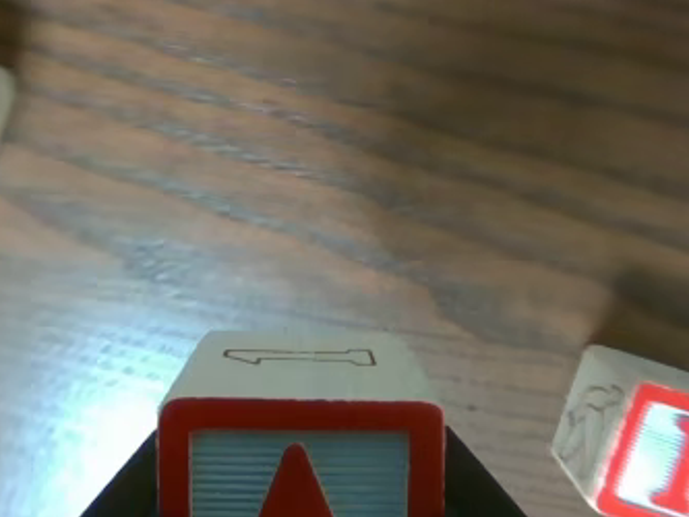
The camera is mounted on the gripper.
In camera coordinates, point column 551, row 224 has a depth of 17.0 cm.
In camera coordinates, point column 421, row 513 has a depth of 7.4 cm.
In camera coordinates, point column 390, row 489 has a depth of 7.3 cm.
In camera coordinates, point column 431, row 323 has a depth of 17.3 cm.
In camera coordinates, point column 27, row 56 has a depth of 16.6 cm.
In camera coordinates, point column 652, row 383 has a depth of 14.3 cm.
